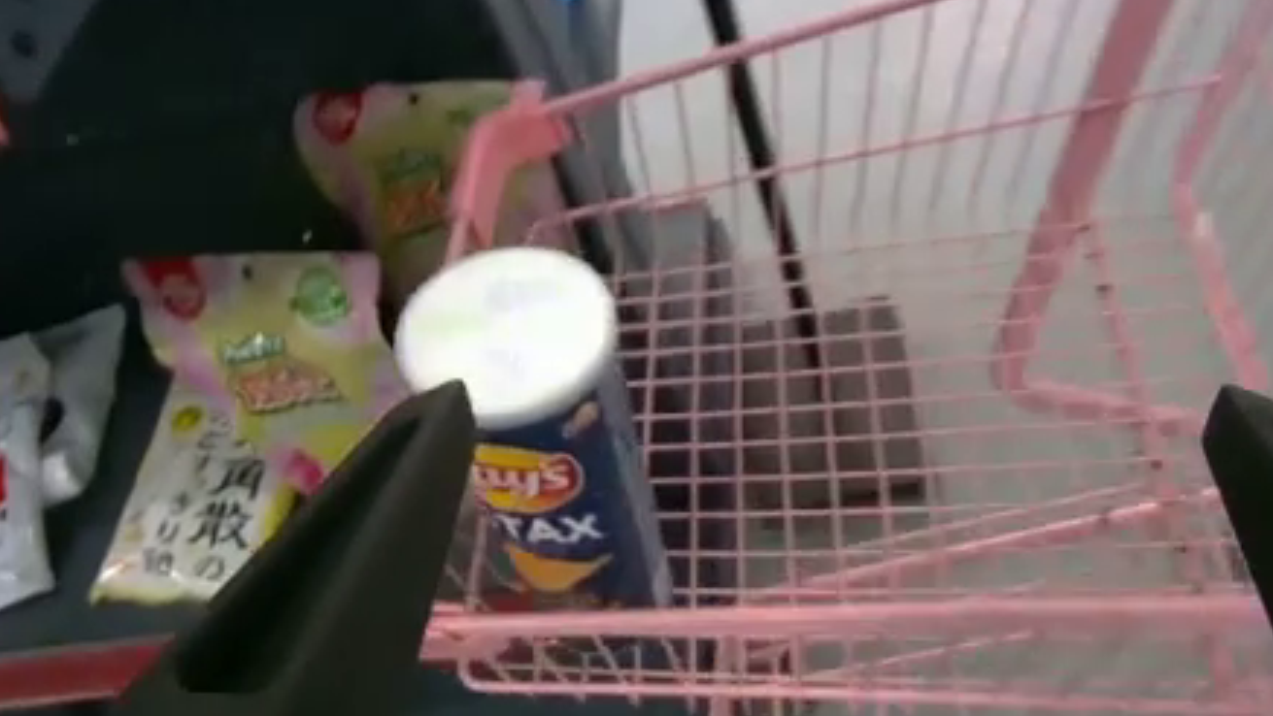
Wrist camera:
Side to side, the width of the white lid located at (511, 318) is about 7 centimetres.
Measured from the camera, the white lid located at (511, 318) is 31 centimetres away.
